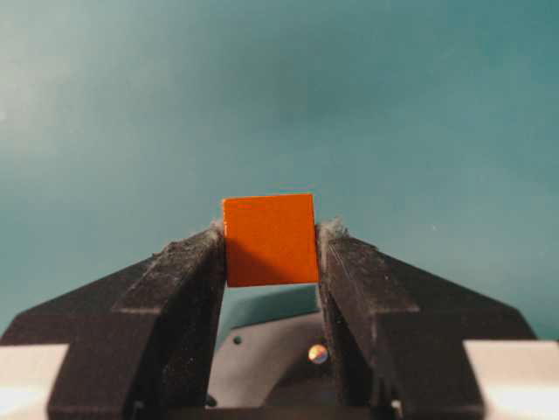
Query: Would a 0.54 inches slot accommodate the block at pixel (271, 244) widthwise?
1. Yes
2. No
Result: 2.
